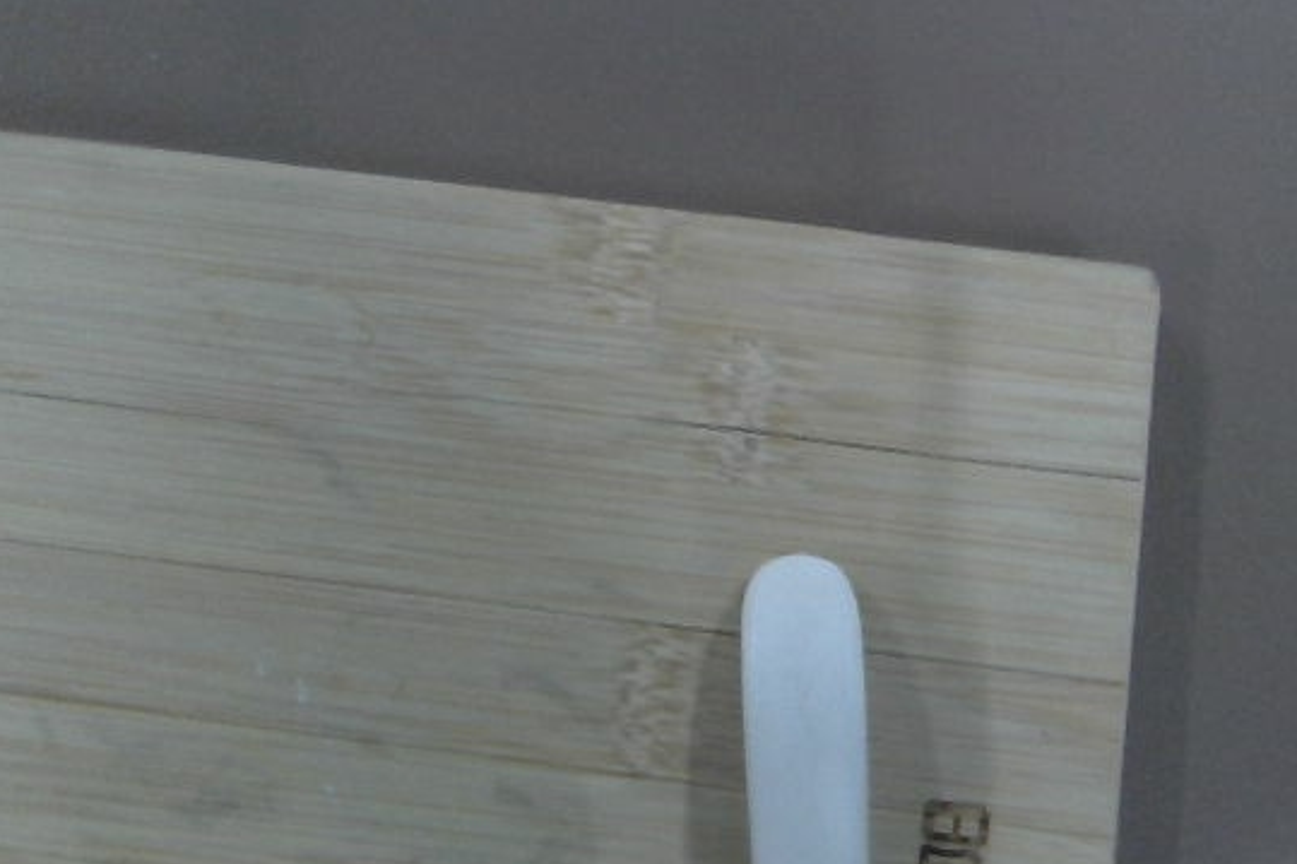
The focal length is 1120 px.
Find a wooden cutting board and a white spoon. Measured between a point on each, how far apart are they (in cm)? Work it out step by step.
Wooden cutting board: pixel (393, 484), depth ≈ 17.2 cm
White spoon: pixel (804, 701), depth ≈ 15.3 cm
Gap in the image plane ≈ 6.8 cm
Depth gap = 17.2 - 15.3 = 1.9 cm
Total distance = sqrt(gap in the image plane^2 + depth gap^2) = sqrt(6.8^2 + 1.9^2) = 7.1 cm
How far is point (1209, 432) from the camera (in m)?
0.189
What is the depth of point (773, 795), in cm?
15.0
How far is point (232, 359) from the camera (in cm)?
17.5
